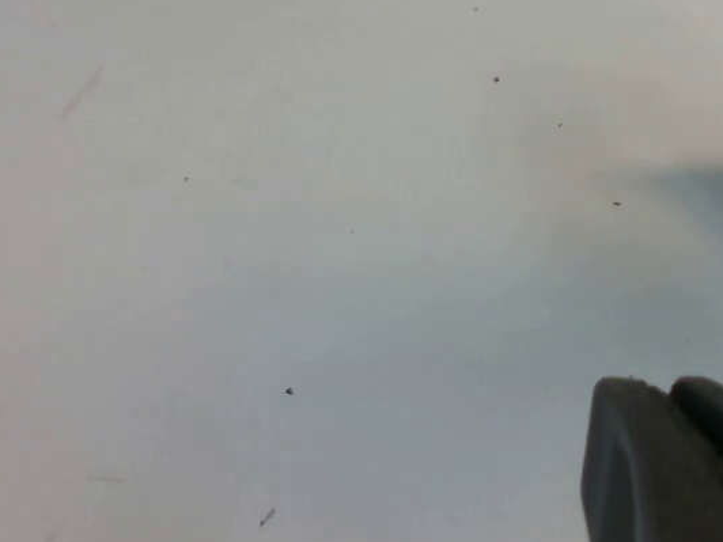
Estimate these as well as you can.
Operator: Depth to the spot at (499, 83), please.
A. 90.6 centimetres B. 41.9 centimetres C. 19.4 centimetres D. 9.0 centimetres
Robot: B.
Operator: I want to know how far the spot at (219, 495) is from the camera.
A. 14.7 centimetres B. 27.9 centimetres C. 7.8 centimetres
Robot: B.
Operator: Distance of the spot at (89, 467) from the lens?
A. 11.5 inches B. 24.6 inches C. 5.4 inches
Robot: A.
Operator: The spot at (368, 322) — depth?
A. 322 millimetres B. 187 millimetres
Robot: A.
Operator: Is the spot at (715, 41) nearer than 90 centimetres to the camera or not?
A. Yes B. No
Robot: A.
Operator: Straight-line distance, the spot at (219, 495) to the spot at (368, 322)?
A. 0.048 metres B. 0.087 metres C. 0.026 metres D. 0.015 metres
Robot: B.
